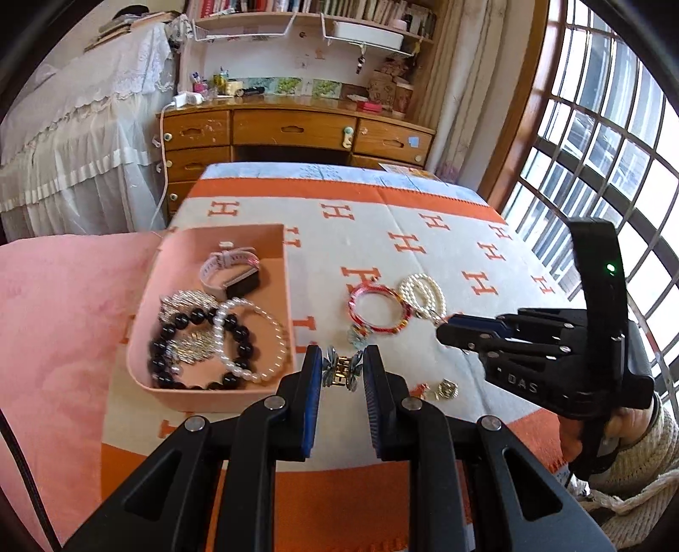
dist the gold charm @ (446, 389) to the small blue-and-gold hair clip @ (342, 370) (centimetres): 14.2
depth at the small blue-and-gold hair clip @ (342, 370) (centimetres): 12.3
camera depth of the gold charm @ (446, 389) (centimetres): 21.2
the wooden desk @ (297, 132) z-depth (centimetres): 88.1
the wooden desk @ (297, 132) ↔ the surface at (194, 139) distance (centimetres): 42.9
